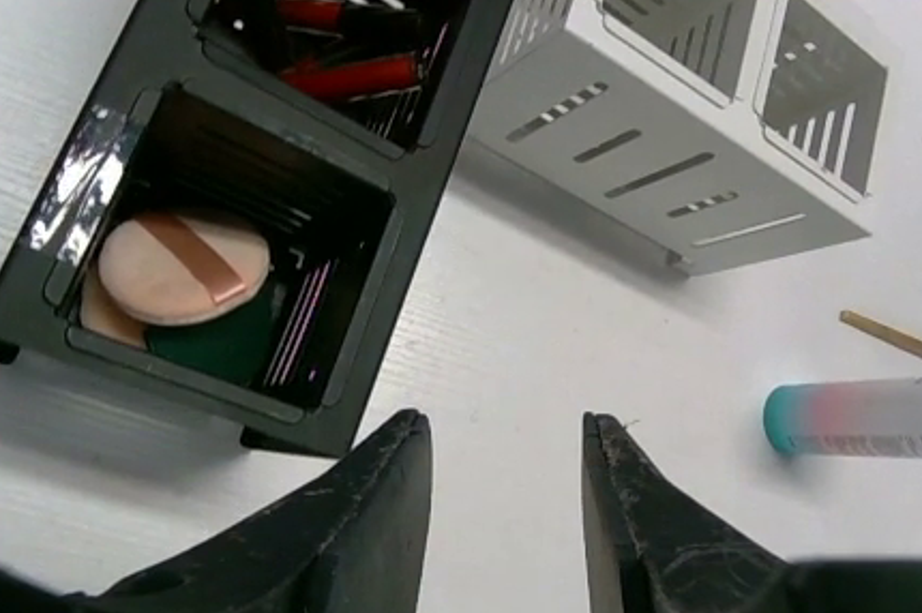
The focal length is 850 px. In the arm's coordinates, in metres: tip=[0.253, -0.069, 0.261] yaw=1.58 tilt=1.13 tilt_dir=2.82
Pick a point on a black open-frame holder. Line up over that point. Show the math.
Black open-frame holder: pixel (241, 136)
Where the gripper would land: (291, 442)
Gap right in the picture ≈ -0.017 m
Gap up in the picture ≈ 0.095 m
Picture right, in the arm's axes = (cos(yaw), sin(yaw)) = (cos(1.58), sin(1.58)) = (-0.009, 1.000)
Picture up, in the arm's axes = (-sin(yaw), cos(yaw)) = (-1.000, -0.009)
Move = gap right × picture right + gap up × picture up = -0.017 × (-0.009, 1.000) + 0.095 × (-1.000, -0.009) = (-0.095, -0.018) m
New position = tip + move = (0.253, -0.069) + (-0.095, -0.018) = (0.158, -0.087) m
Length of the move = √((-0.095)² + (-0.018)²) = 0.097 m
Lined up to begin with (within 0.02 m)? 0.097 ≥ 0.02, so no
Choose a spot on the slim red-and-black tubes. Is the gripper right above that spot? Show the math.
Slim red-and-black tubes: pixel (357, 78)
Where the gripper would land: (291, 442)
Gap right in the picture ≈ 0.023 m
Gap up in the picture ≈ 0.127 m
Picture right, in the arm's axes = (cos(yaw), sin(yaw)) = (cos(1.58), sin(1.58)) = (-0.009, 1.000)
Picture up, in the arm's axes = (-sin(yaw), cos(yaw)) = (-1.000, -0.009)
Move = gap right × picture right + gap up × picture up = 0.023 × (-0.009, 1.000) + 0.127 × (-1.000, -0.009) = (-0.127, 0.022) m
New position = tip + move = (0.253, -0.069) + (-0.127, 0.022) = (0.126, -0.047) m
Length of the move = √((-0.127)² + 0.022²) = 0.129 m
Lined up (within 0.02 m)? 0.129 ≥ 0.02, so no
